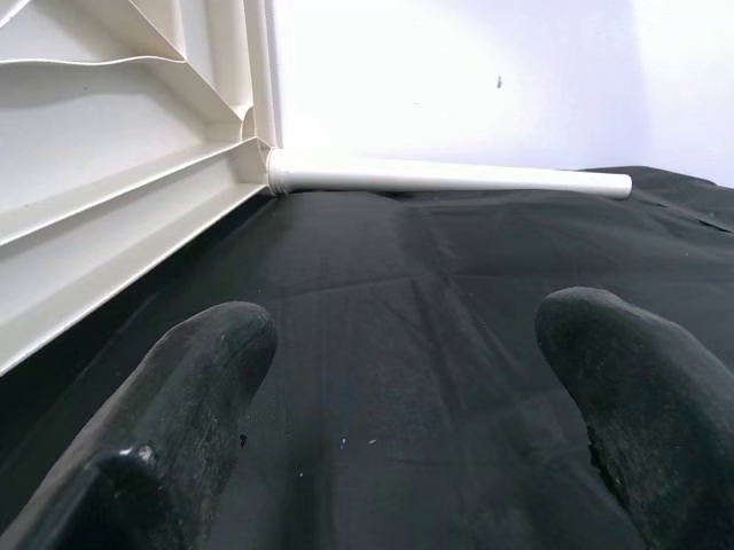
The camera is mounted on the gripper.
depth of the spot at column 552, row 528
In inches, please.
I'd say 6.3 in.
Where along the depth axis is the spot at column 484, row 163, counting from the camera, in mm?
The camera is 587 mm from the spot at column 484, row 163.
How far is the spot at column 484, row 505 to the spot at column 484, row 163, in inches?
About 19.0 in, straight-line.
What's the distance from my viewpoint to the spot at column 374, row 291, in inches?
Roughly 12.3 in from the viewpoint.
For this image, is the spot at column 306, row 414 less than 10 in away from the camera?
yes
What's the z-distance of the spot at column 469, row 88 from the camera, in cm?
About 54.9 cm from the camera.
